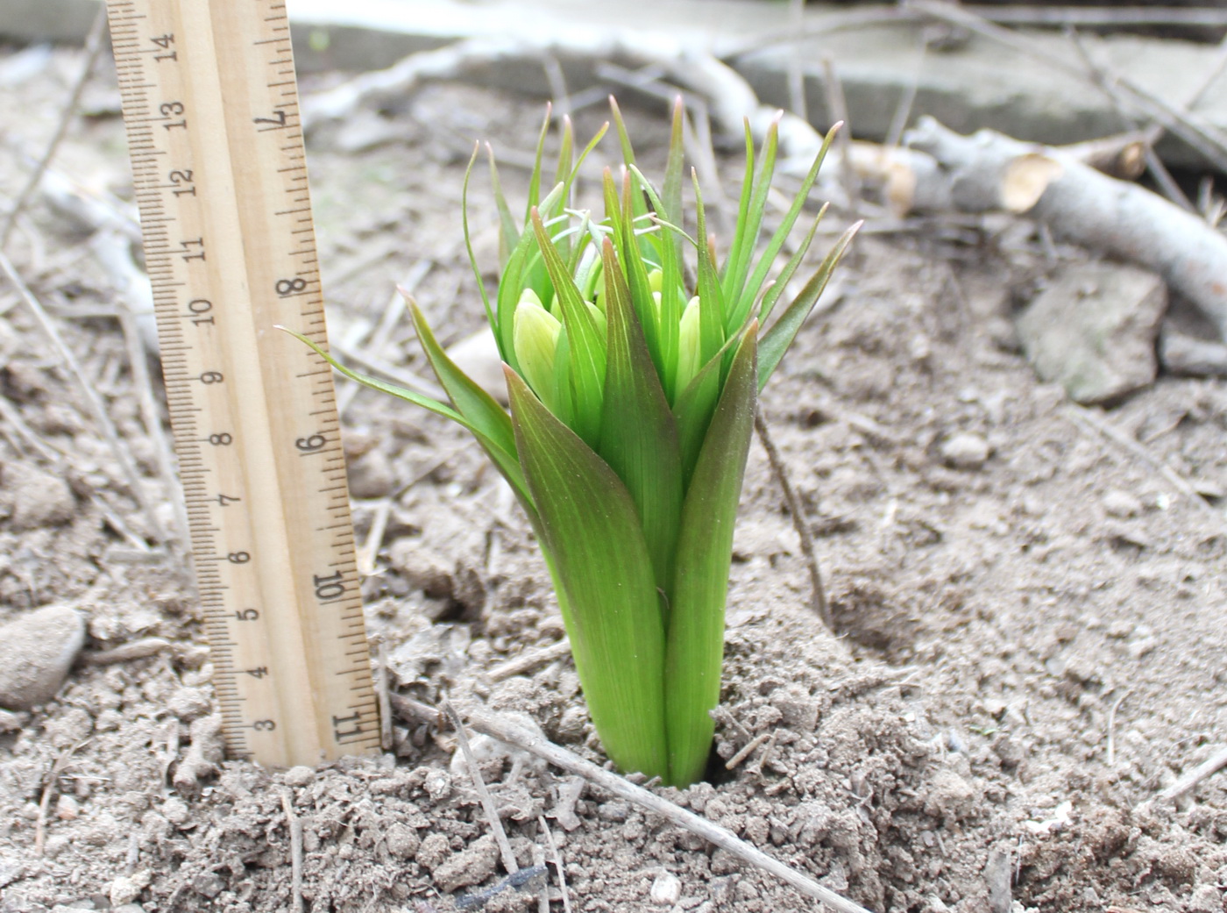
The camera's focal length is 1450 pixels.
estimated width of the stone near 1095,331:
1.6 inches
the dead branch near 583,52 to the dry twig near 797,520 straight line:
11.4 inches
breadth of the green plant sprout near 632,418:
2.9 inches
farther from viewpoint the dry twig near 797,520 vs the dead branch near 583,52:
the dead branch
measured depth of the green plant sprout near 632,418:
9.0 inches
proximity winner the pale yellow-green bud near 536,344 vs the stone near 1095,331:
the pale yellow-green bud
